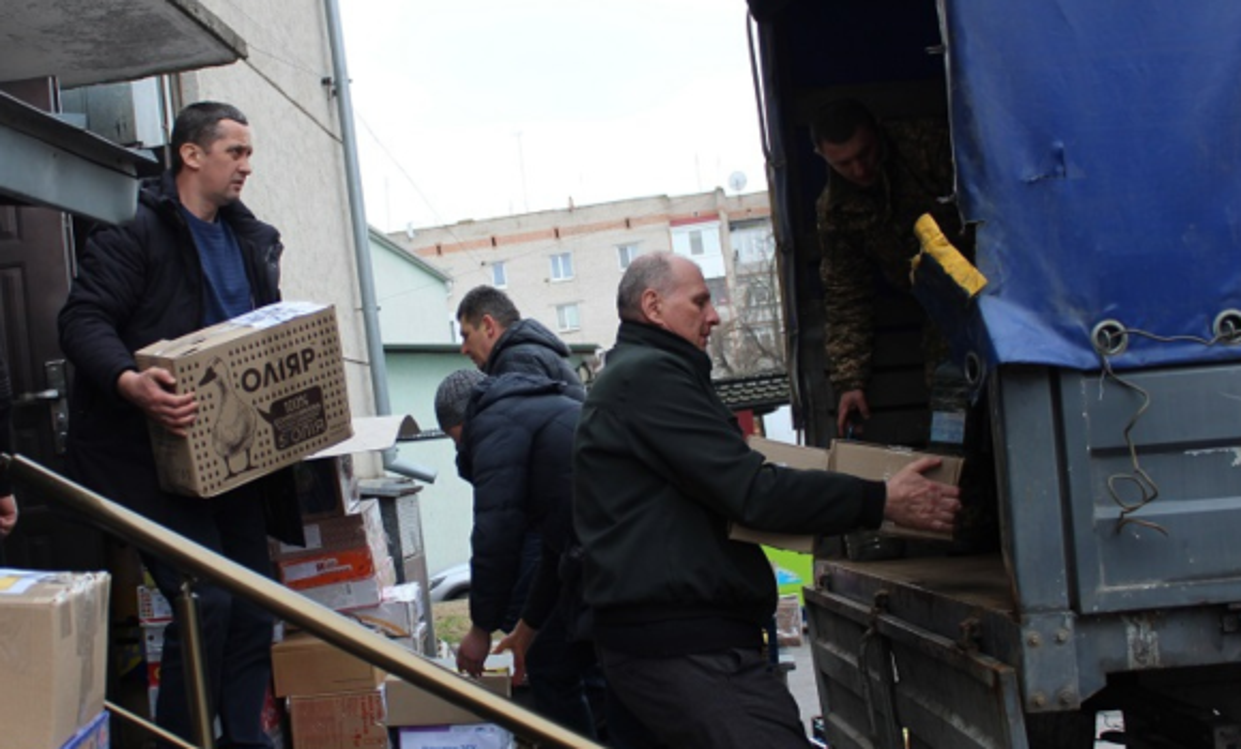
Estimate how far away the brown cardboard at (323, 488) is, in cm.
562.9
